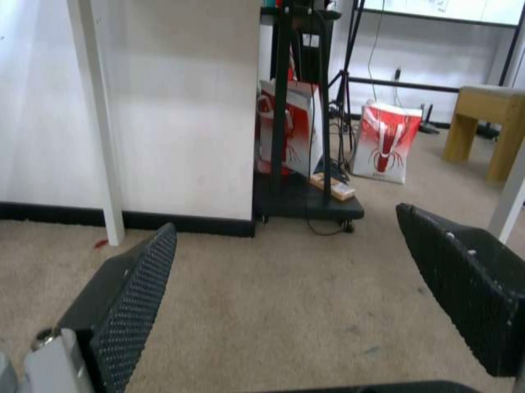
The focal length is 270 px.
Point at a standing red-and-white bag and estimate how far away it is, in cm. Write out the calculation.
Location: (388, 143)
Opposite edges: (356, 136), (410, 147)
Size in the image = √((410 - 356)² + (147 - 136)²) = 55 px
Physical size ≈ 27.4 cm
Depth = focal length · physical size / size in the image = 270 · 27.4 / 55 = 134.5 cm
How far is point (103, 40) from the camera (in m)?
0.722
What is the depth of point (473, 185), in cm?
154.8
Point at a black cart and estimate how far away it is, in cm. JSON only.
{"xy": [305, 202], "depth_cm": 98.9}
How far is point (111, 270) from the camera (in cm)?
8.6
